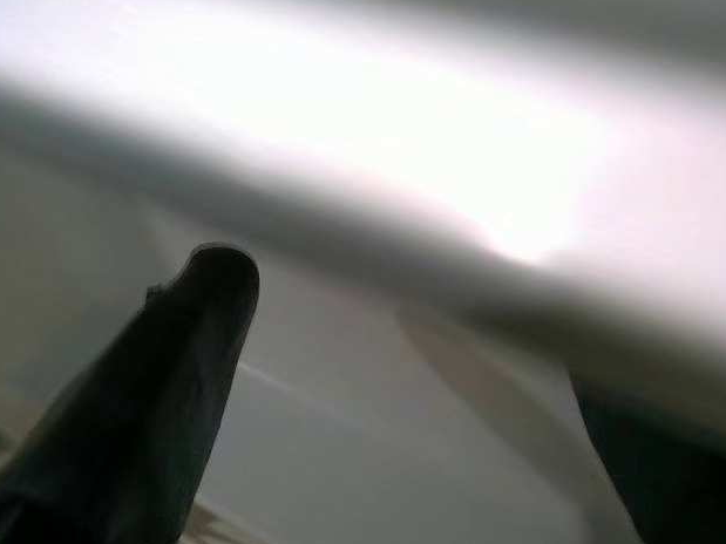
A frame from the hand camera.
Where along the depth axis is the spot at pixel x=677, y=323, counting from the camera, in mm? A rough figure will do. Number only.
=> 122
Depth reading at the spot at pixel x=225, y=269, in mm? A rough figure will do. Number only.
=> 89
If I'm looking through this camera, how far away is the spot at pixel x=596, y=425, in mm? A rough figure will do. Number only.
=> 84
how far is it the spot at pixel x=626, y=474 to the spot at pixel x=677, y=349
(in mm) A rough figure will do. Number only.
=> 52
